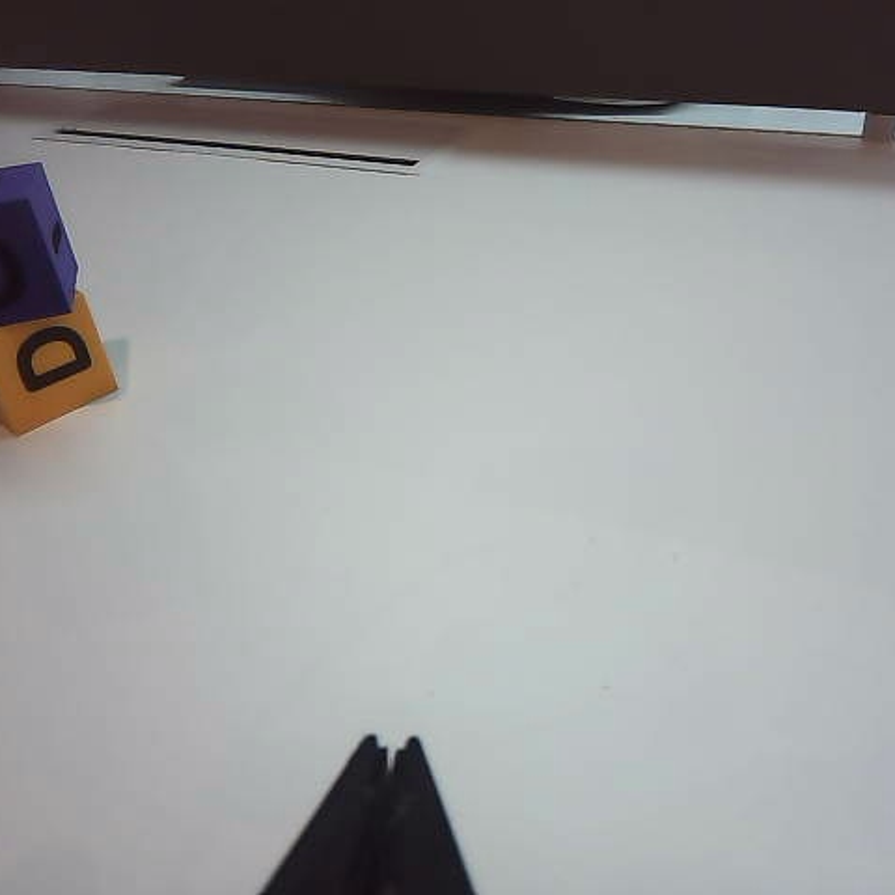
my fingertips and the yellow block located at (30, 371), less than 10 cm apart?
no
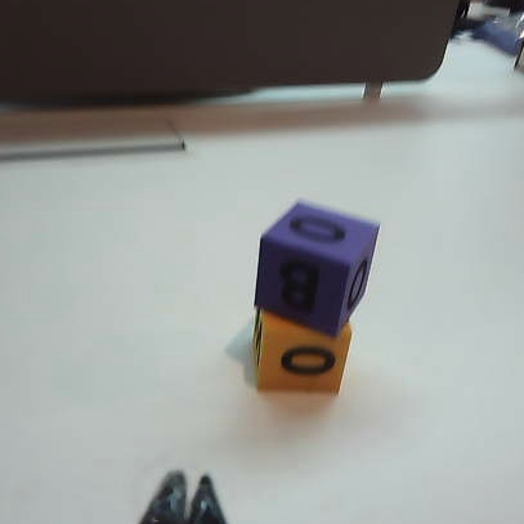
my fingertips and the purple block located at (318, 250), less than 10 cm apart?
no
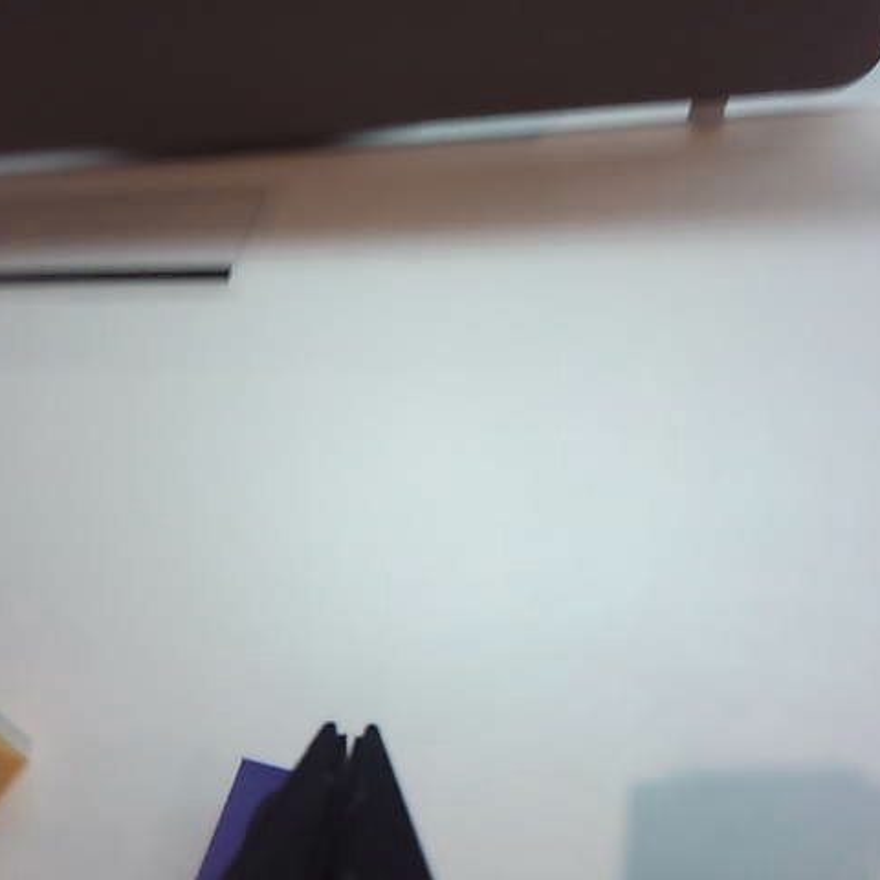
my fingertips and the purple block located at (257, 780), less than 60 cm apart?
yes
